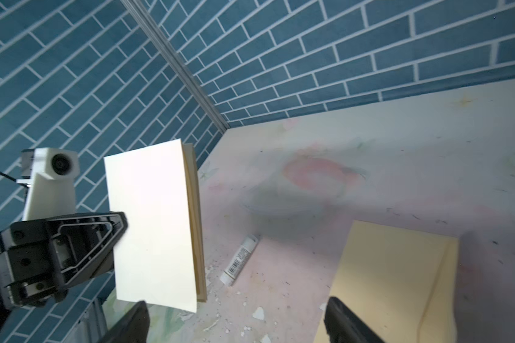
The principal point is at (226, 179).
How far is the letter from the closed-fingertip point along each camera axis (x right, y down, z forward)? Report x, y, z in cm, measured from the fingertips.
-7.2, -2.5, 8.8
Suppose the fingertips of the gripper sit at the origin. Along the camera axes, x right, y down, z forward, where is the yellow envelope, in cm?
18.3, 5.8, 16.1
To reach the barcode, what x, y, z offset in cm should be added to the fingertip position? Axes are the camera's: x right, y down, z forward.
1.3, 6.8, 28.9
